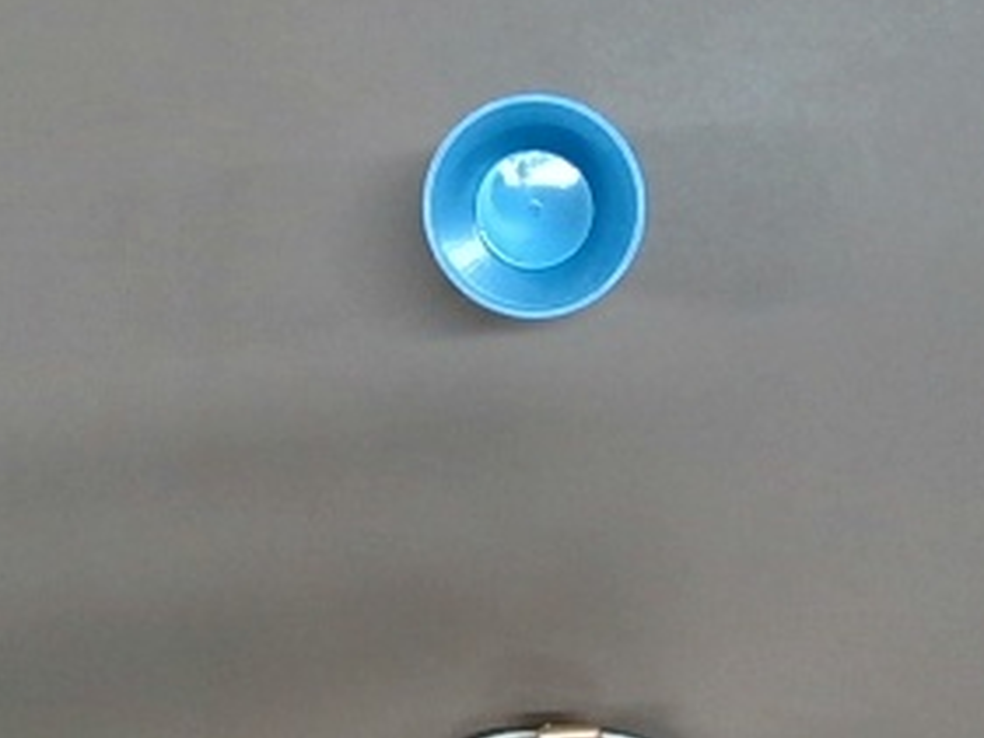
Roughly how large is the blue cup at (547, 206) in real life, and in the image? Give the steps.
Physical size ≈ 8.6 cm
Endpoints: (425, 206), (646, 206)
Size in pixels = 646 - 425 = 221 px
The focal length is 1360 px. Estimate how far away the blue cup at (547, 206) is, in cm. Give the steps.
Distance from the camera = focal length * physical size / size in pixels = 1360 * 8.6 / 221 = 52.9 cm
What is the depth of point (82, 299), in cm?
61.9
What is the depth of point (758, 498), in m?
0.631
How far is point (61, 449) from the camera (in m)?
0.629
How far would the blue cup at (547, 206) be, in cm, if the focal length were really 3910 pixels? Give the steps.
Distance from the camera = focal length * physical size / size in pixels = 3910 * 8.6 / 221 = 152.2 cm
